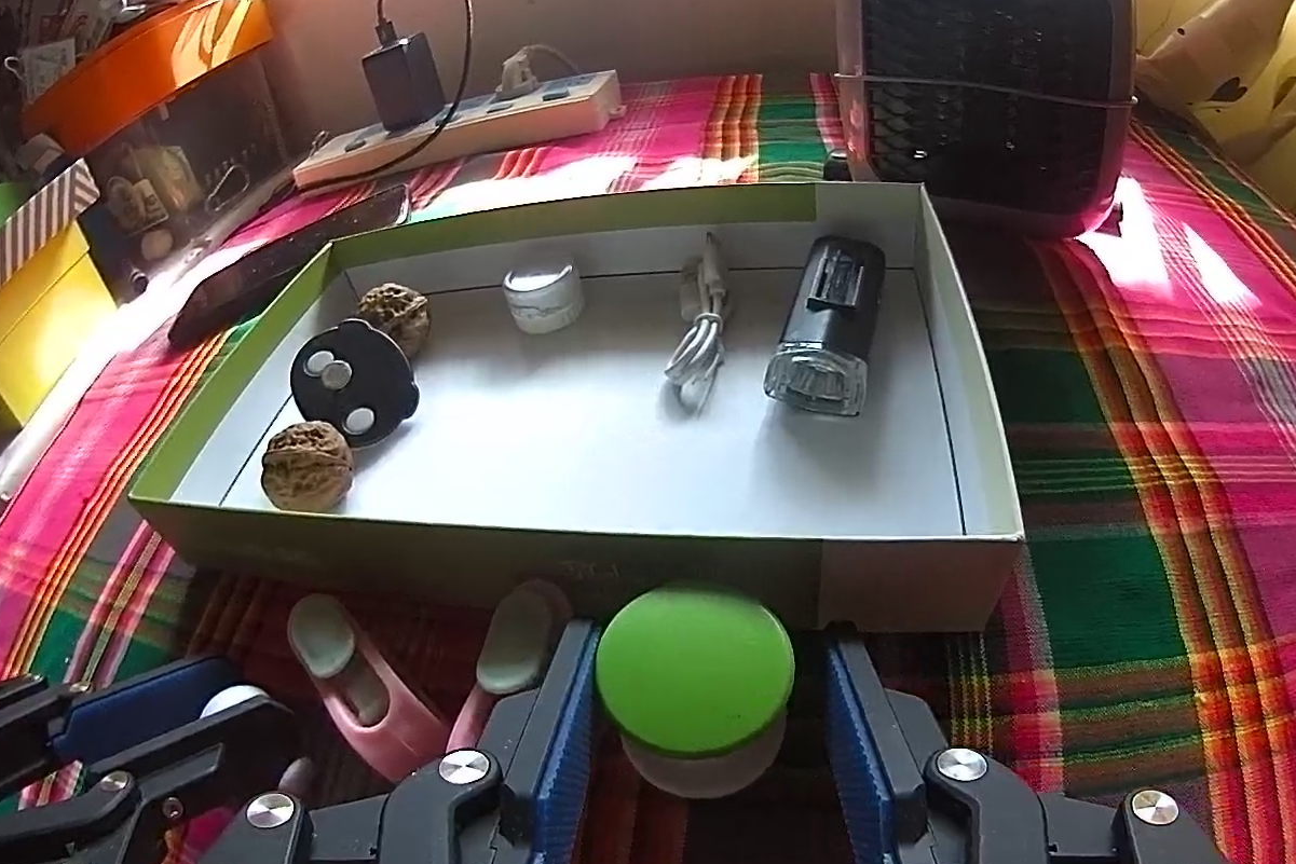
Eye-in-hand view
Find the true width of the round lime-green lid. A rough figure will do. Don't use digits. thirty-two millimetres
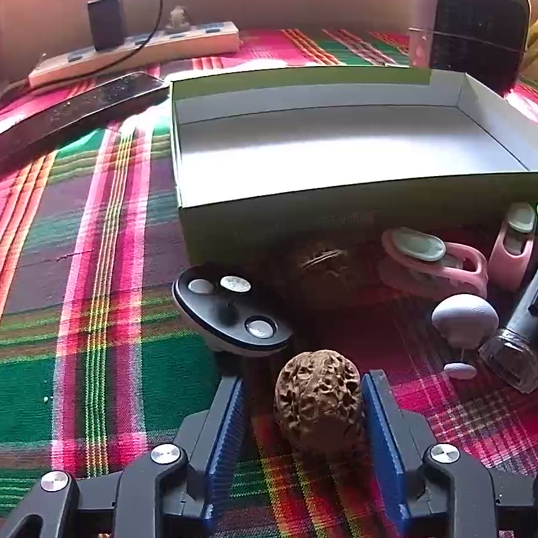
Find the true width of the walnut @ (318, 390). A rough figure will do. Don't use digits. twenty-five millimetres
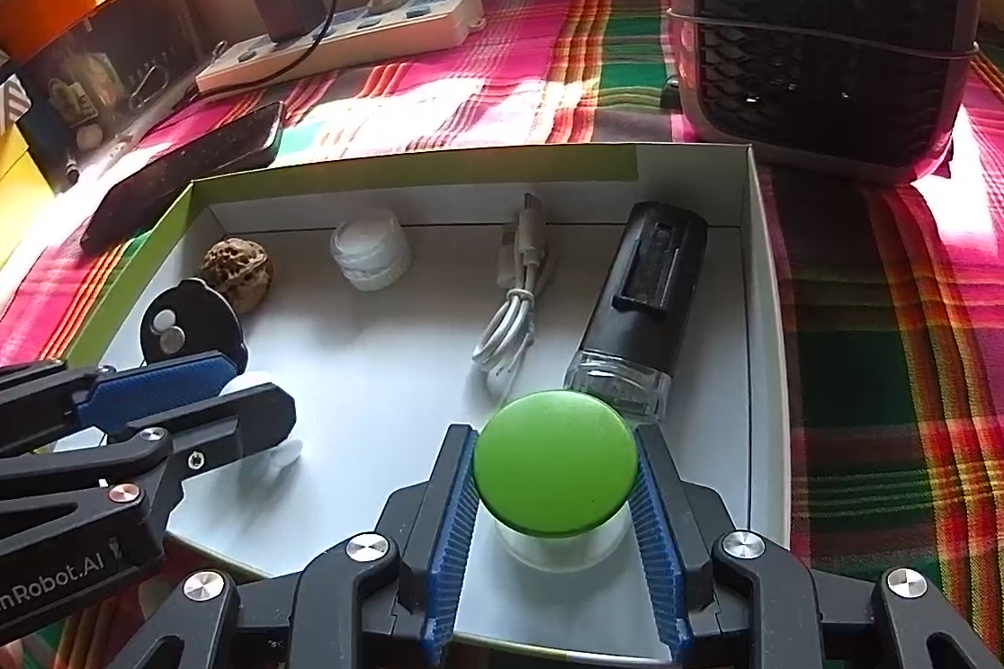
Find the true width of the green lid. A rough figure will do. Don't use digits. thirty-two millimetres
